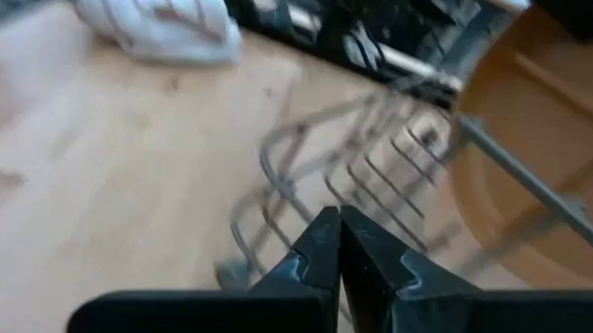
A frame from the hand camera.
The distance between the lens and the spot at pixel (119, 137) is 31 cm.
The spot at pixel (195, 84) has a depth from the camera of 40 cm.
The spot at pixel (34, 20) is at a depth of 38 cm.
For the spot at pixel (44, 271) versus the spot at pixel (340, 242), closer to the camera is the spot at pixel (340, 242).
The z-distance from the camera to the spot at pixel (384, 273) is 6 cm.
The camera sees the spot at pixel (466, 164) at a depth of 22 cm.
